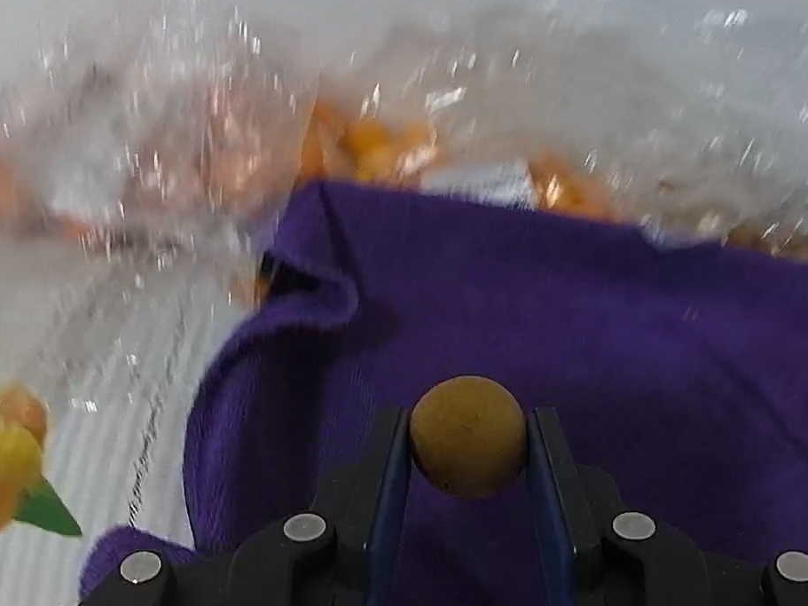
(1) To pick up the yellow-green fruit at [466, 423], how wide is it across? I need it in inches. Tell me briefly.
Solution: The real-world width of the yellow-green fruit at [466, 423] is close to 0.9 inches.
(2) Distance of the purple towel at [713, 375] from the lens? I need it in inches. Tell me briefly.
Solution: Looking through the camera, the purple towel at [713, 375] is about 9.7 inches away.
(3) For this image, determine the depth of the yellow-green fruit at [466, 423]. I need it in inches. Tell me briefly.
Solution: Measured from the camera, the yellow-green fruit at [466, 423] is 4.2 inches away.
